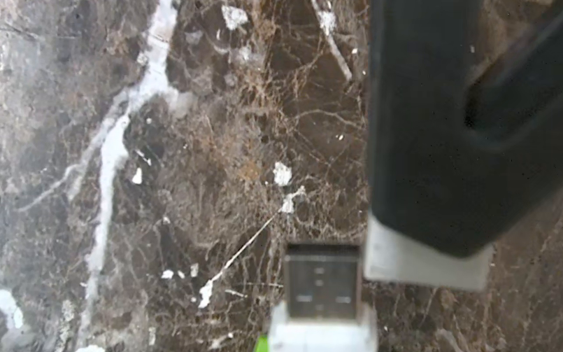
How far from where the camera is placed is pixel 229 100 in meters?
0.198

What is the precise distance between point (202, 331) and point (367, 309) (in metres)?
0.133

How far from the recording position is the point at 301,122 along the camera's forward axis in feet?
0.665

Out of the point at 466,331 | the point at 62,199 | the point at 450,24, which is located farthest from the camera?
the point at 466,331

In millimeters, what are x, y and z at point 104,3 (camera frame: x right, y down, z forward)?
(-67, -61, 191)

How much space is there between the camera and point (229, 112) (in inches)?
7.80

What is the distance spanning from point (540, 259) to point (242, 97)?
16.3 centimetres

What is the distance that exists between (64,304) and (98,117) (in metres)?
0.069

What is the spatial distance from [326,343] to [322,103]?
139 millimetres

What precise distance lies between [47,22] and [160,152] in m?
0.060

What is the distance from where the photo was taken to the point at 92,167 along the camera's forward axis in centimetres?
19.2

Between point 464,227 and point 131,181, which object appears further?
point 131,181

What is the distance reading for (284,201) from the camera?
0.666 ft

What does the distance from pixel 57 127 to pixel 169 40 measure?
2.07 inches

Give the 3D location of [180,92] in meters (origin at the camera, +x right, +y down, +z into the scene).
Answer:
(-0.039, -0.031, 0.195)

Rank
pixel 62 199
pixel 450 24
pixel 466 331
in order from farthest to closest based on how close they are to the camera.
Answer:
pixel 466 331 → pixel 62 199 → pixel 450 24

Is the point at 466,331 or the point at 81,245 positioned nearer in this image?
the point at 81,245

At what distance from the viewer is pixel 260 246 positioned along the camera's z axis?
202mm

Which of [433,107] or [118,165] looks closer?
[433,107]

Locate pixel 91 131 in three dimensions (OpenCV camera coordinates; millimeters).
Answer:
(-72, -16, 191)

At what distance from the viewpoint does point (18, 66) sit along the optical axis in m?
0.187

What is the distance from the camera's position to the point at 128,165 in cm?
19.4

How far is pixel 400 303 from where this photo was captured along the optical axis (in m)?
0.212
